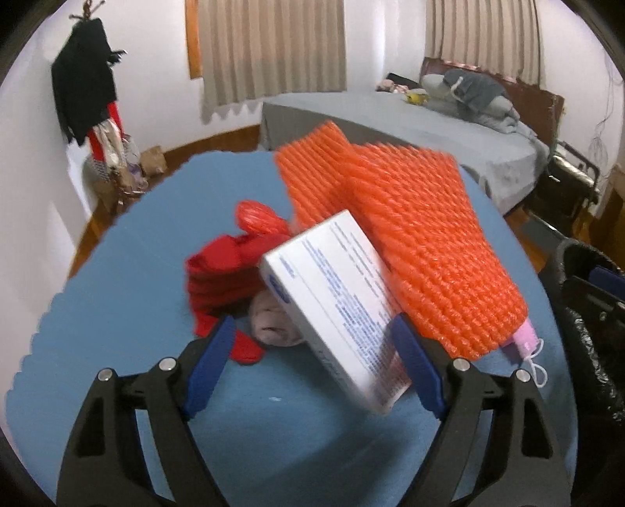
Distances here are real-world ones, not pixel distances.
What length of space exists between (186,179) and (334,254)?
0.39 meters

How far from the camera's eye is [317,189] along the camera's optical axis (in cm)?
17.5

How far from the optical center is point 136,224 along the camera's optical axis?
28.9cm

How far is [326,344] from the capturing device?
0.11 meters

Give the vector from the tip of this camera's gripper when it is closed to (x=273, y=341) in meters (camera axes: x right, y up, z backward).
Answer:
(-0.027, -0.021, -0.016)

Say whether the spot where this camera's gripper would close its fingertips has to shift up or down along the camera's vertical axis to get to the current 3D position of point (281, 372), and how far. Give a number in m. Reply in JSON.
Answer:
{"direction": "down", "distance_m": 0.043}

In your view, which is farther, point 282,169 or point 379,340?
point 282,169

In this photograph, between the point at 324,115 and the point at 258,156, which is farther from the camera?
the point at 324,115

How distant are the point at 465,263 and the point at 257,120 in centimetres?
252.6

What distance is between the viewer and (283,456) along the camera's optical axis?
103 mm

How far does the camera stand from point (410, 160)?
0.496 feet

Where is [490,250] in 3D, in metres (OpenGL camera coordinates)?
(0.124, 0.004, -0.137)

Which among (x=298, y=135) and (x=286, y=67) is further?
(x=286, y=67)

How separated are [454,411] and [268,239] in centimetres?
13.9

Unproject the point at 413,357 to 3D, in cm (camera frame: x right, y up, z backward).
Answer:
(4.0, -4.2, -8.6)

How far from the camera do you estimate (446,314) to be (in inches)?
4.15

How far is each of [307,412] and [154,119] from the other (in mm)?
2452

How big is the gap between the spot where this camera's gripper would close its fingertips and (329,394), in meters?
0.05

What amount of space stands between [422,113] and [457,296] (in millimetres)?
1510

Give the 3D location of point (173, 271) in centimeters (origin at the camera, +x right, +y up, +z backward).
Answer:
(-14.6, -1.6, -21.5)

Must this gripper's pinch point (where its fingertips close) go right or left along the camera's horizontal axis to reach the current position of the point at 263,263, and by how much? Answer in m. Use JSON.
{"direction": "left", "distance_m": 0.025}

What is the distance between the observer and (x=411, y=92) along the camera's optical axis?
1.68 metres

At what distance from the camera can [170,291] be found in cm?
19.6

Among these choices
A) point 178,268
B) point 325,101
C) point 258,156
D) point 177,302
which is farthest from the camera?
point 325,101

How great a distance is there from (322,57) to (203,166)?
8.083ft

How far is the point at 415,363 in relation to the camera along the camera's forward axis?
0.274 feet

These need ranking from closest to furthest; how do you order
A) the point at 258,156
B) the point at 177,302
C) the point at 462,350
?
1. the point at 462,350
2. the point at 177,302
3. the point at 258,156
